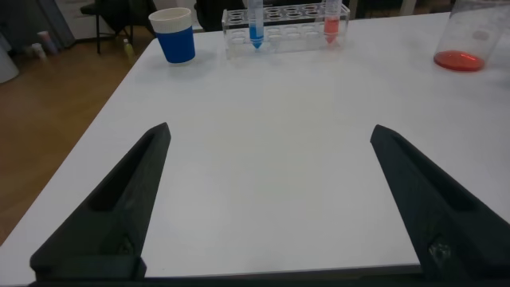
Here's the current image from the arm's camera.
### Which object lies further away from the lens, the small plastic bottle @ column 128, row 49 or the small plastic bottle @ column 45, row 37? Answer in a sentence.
The small plastic bottle @ column 45, row 37 is farther.

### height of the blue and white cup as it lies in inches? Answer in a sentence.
Its top is 3.5 in up.

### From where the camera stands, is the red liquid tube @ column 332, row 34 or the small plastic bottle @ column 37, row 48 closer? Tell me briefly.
The red liquid tube, I think.

